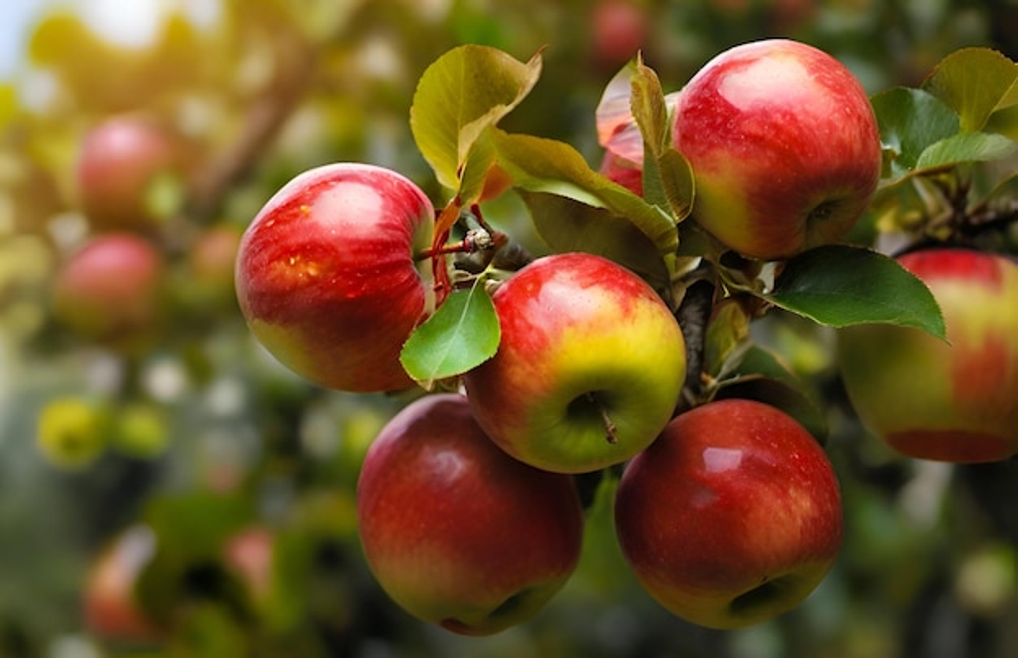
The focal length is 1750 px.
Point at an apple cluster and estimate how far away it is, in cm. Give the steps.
Location: (573, 372)
Edge pixels: (368, 450), (861, 212)
Size in pixels = √((861 - 368)² + (450 - 212)²) = 547 px
Actual size ≈ 18.3 cm
Distance = focal length × actual size / size in pixels = 1750 × 18.3 / 547 = 58.5 cm
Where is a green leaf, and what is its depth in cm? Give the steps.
Location: (582, 186)
Edge pixels: (493, 134), (677, 239)
Size in pixels = √((677 - 493)² + (239 - 134)²) = 212 px
Actual size ≈ 7.1 cm
Distance = focal length × actual size / size in pixels = 1750 × 7.1 / 212 = 58.6 cm
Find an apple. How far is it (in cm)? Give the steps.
Location: (464, 522)
Edge pixels: (379, 432), (542, 606)
Size in pixels = √((542 - 379)² + (606 - 432)²) = 238 px
Actual size ≈ 8.3 cm
Distance = focal length × actual size / size in pixels = 1750 × 8.3 / 238 = 61.0 cm
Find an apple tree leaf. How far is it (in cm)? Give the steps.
Location: (856, 290)
Edge pixels: (778, 277), (939, 306)
Size in pixels = √((939 - 778)² + (306 - 277)²) = 164 px
Actual size ≈ 5.5 cm
Distance = focal length × actual size / size in pixels = 1750 × 5.5 / 164 = 58.7 cm
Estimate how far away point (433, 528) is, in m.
0.604
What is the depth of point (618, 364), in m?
0.551
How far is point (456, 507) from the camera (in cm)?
60.0
